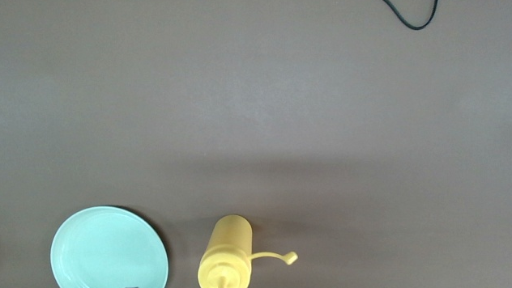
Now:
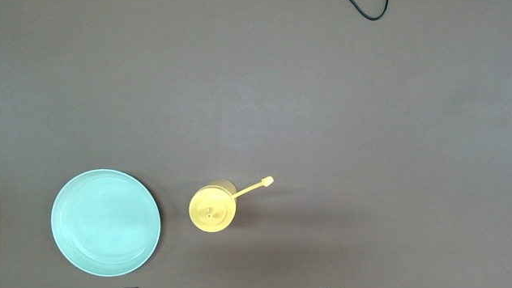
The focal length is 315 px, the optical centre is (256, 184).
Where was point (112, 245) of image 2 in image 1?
[117, 283]
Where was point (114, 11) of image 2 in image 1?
[109, 23]
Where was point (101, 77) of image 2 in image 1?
[98, 100]
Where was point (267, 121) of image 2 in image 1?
[287, 151]
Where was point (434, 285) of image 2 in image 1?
out of view
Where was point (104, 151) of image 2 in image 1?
[105, 183]
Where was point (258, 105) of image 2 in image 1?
[276, 132]
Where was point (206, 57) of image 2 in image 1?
[216, 76]
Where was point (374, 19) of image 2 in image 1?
[418, 28]
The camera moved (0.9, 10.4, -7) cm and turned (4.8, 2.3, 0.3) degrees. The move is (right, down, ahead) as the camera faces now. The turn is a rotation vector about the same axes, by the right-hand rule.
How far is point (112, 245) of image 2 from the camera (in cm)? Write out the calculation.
Same point in image 1: (117, 283)
Lens distortion: small
With the camera's turn undone = (117, 283) rotated by (-4.8, -2.3, -0.3) degrees = (98, 316)
Parallax in y = 316 − 245 = 71 px
Pixels from centre = 316 − 184 = 132 px
Depth = (focal length × move down − pixels from centre × move ahead) / parallax = (315 × 10.4 − 132 × (-7)) / 71 = (3276 − (-924)) / 71 = 4200 / 71 = 59.2 cm
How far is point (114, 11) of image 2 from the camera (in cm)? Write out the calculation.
Same point in image 1: (109, 23)
Lens distortion: small
With the camera's turn undone = (109, 23) rotated by (-4.8, -2.3, -0.3) degrees = (99, 53)
Parallax in y = 53 − 11 = 42 px
Pixels from centre = 53 − 184 = -131 px
Depth = (focal length × move down − pixels from centre × move ahead) / parallax = (315 × 10.4 − (-131) × (-7)) / 42 = (3276 − 917) / 42 = 2359 / 42 = 56.2 cm
